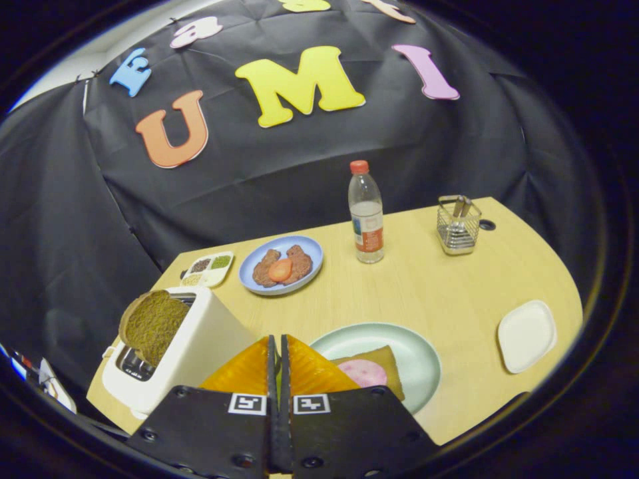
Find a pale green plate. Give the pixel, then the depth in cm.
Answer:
(417, 352), 23.6 cm

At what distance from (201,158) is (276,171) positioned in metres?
0.285

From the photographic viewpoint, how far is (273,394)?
0.223 feet

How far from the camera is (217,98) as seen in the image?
20.47 inches

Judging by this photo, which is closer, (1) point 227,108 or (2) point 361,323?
(2) point 361,323

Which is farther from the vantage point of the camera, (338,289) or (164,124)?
(164,124)

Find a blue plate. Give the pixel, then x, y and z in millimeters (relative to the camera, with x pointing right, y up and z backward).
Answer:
[310, 256], at (-20, -45, -502)

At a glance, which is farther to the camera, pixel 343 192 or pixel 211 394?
pixel 343 192

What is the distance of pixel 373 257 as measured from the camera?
451 millimetres

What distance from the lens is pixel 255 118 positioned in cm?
58.2

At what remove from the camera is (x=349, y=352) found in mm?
269

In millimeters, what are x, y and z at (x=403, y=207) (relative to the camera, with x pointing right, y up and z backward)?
(317, 133, -750)

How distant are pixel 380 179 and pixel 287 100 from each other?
0.435m

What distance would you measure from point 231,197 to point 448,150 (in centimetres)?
83.4

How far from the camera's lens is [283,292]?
0.413m

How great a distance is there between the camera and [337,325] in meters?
0.333

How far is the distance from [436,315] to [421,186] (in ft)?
1.876

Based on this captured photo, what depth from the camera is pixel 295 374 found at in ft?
0.289

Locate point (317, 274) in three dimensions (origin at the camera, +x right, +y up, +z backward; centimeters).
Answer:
(-0.4, -8.7, -46.6)
